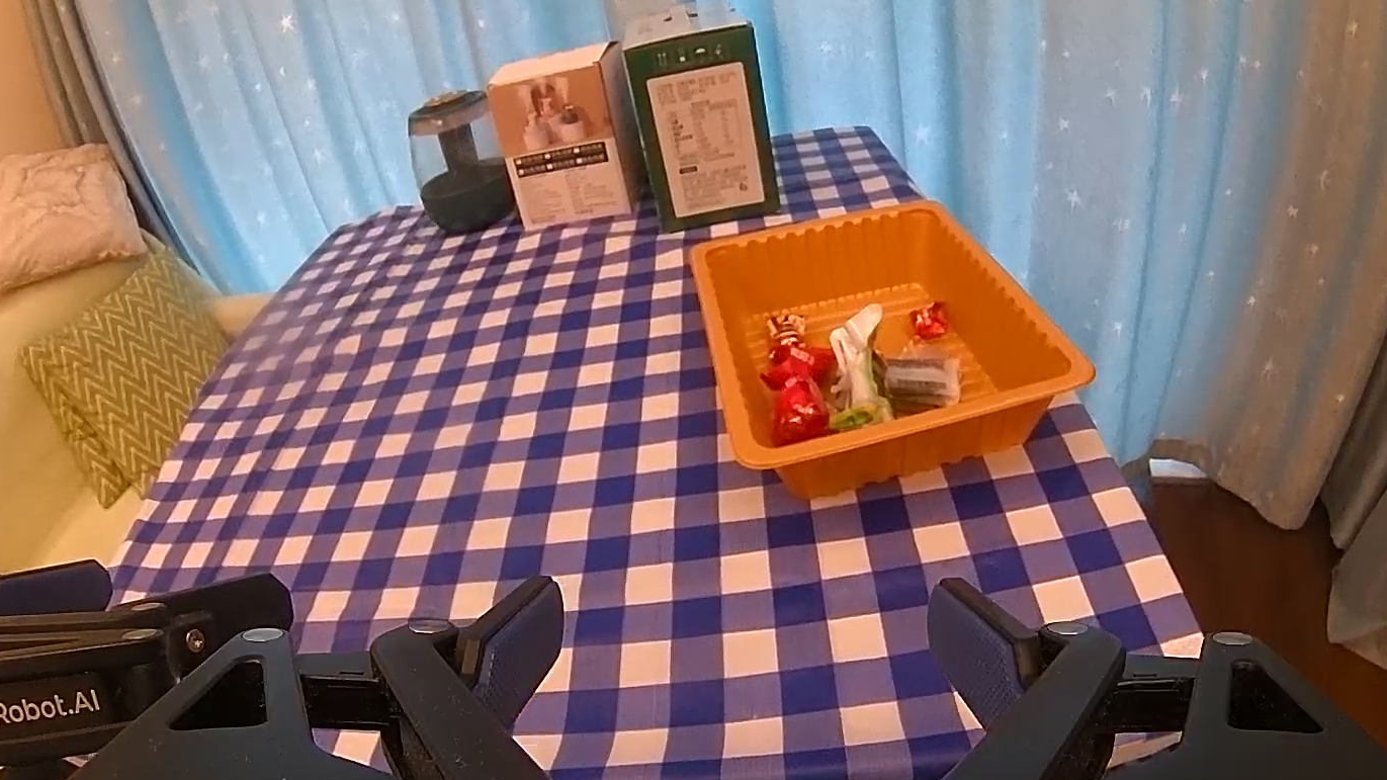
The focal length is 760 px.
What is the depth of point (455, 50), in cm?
100.4
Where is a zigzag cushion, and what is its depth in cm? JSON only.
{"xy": [120, 372], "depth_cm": 106.6}
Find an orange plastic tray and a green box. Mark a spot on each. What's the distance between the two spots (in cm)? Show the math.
Orange plastic tray: at (901, 258), depth ≈ 61.2 cm
Green box: at (688, 58), depth ≈ 65.5 cm
Gap in the image plane ≈ 27.3 cm
Depth gap = 65.5 - 61.2 = 4.3 cm
Total distance = √(gap in the image plane² + depth gap²) = √(27.3² + 4.3²) = 27.6 cm
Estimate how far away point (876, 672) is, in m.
0.353
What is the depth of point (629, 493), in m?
0.480
